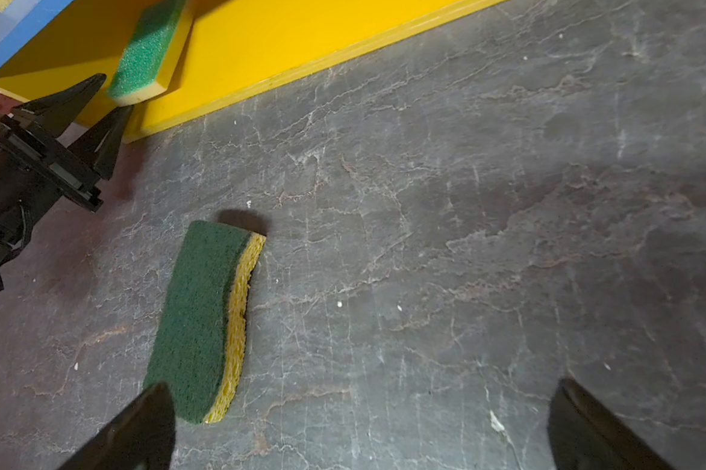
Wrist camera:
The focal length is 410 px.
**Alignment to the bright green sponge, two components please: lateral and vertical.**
Left 213 millimeters; up 15 millimeters.

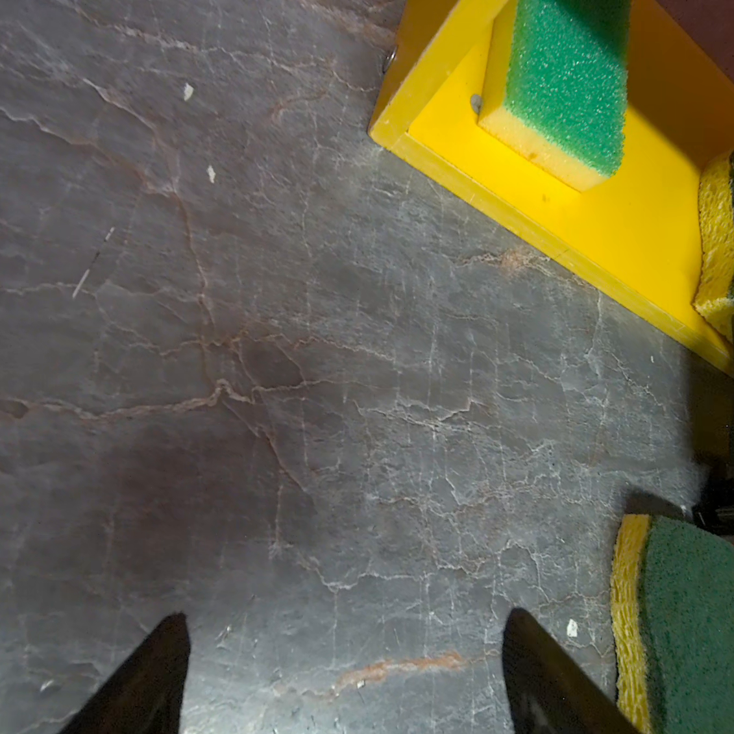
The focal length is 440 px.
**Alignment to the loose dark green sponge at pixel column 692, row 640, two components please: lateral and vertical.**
Right 154 millimeters; down 95 millimeters.

